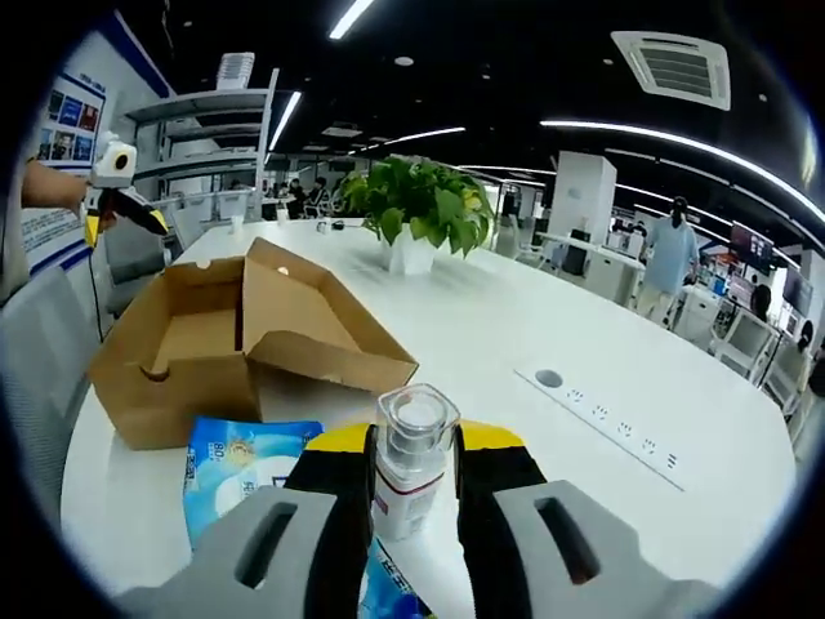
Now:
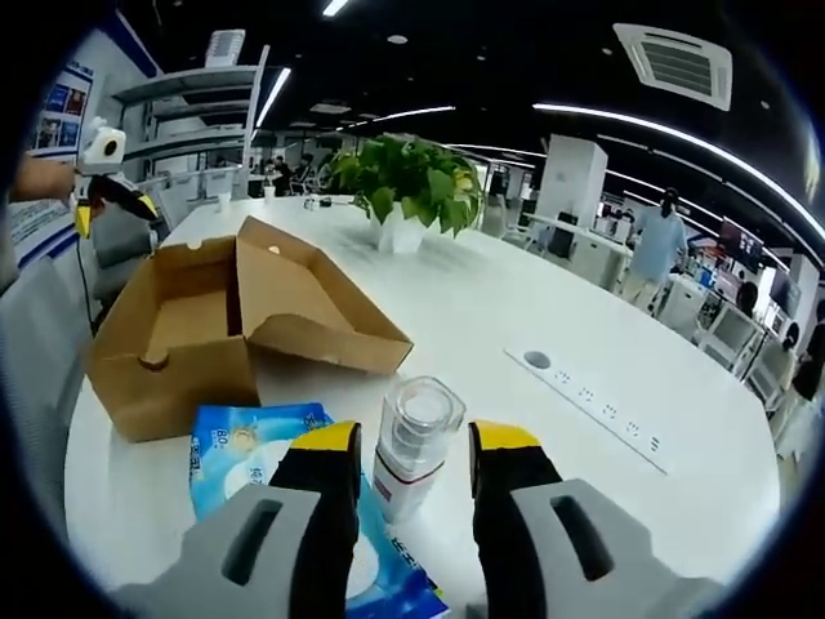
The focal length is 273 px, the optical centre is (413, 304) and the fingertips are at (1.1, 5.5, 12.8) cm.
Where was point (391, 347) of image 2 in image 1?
[395, 367]
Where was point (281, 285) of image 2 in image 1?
[289, 305]
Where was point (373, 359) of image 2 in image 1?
[376, 378]
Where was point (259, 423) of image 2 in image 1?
[256, 438]
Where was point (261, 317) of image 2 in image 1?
[259, 334]
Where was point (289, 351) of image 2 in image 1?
[289, 368]
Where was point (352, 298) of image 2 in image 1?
[359, 318]
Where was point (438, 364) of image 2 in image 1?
[445, 384]
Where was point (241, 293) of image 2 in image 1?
[244, 310]
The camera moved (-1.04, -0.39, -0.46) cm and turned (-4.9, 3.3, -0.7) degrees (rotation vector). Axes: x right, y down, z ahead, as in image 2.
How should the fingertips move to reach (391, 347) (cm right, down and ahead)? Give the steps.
Match in image 1: (395, 367)
Lens distortion: small
With the camera's turn undone = (395, 367) rotated by (4.9, -3.3, 0.7) degrees = (379, 343)
Shift in x = 379 - 391 = -12 px
Pixels from centre = 379 - 413 = -34 px
Depth = (focal length × move right - pixels from centre × move ahead) / shift = (273 × (-1.04) - (-34) × (-0.46)) / (-12) = (-283.92 - 15.64) / (-12) = -299.56 / (-12) = 25.0 cm
Right of the camera = (x - centre x) × depth / focal length = (391 - 413) × 25.0 / 273 = -2.0 cm
Down from the camera = (y - centre y) × depth / focal length = (347 - 304) × 25.0 / 273 = 3.9 cm
Offset = (right, down, depth) - fingertips = (-2.0, 3.9, 25.0) - (1.1, 5.5, 12.8) = (-3.1, -1.6, 12.2) cm
Is that point where the fingertips would close? no
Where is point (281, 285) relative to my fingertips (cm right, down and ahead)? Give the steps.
Match in image 1: (289, 305)
Lens distortion: too large to triangulate
Depth by eye ≈ 30.0 cm
Right of the camera ≈ -15.9 cm
Down from the camera ≈ -2.3 cm
Offset = (right, down, depth) - fingertips = (-15.9, -2.3, 30.0) - (1.1, 5.5, 12.8) = (-17.0, -7.8, 17.2) cm
Is that point where the fingertips would close? no
